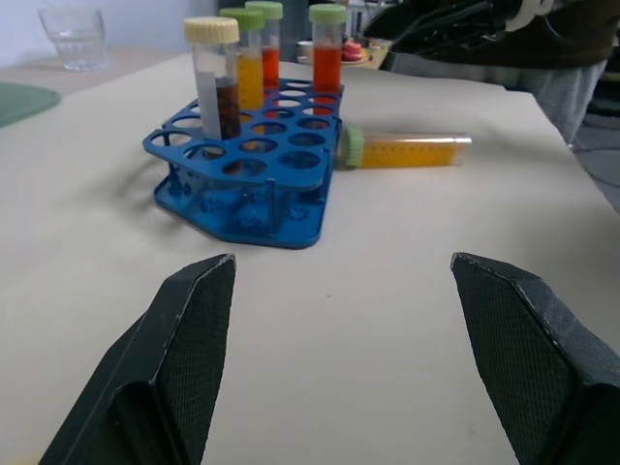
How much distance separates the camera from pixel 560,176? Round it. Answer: Approximately 36 cm
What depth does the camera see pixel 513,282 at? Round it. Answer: Approximately 8 cm
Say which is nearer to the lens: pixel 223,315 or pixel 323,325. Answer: Pixel 223,315
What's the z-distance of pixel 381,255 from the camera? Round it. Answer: Approximately 25 cm
